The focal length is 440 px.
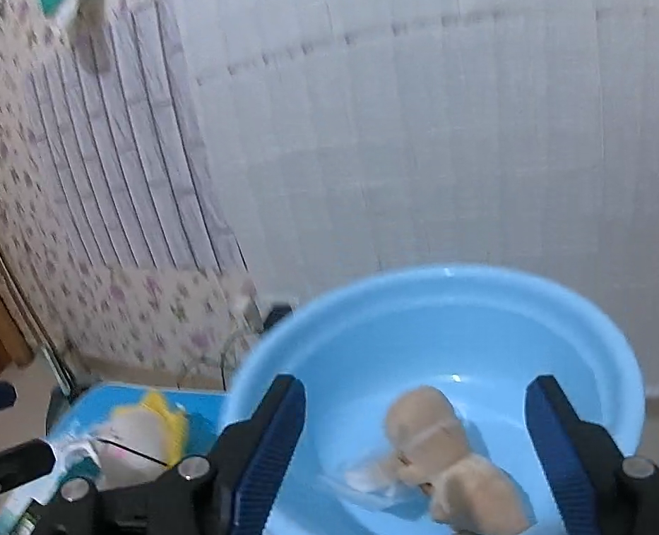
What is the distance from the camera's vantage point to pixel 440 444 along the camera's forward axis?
0.785ft

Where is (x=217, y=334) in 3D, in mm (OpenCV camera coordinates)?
(-293, 171, 1091)

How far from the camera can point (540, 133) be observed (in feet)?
1.869

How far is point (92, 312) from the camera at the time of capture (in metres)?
1.310

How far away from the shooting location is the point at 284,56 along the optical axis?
0.655 m

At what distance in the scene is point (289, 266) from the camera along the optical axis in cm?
88.0

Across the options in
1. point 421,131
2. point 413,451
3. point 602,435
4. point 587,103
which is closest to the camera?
point 602,435

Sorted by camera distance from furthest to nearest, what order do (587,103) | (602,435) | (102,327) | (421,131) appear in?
(102,327) > (421,131) > (587,103) > (602,435)

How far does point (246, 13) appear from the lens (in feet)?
2.083

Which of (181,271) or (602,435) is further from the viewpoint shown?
(181,271)

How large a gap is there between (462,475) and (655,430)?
856mm

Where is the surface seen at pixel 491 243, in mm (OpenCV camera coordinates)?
(271, -40, 694)

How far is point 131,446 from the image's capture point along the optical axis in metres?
0.303

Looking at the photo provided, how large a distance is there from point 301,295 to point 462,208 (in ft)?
1.274

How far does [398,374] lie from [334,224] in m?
0.465

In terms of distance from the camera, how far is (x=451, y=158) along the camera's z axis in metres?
0.645

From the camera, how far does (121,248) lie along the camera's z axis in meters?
1.065

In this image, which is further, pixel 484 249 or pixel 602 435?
pixel 484 249

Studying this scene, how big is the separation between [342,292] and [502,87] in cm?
42.1

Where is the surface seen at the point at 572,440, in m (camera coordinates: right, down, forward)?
(0.050, 0.038, 0.077)

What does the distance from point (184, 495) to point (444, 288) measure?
301 millimetres

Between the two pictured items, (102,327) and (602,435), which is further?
(102,327)

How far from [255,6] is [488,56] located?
0.388 m
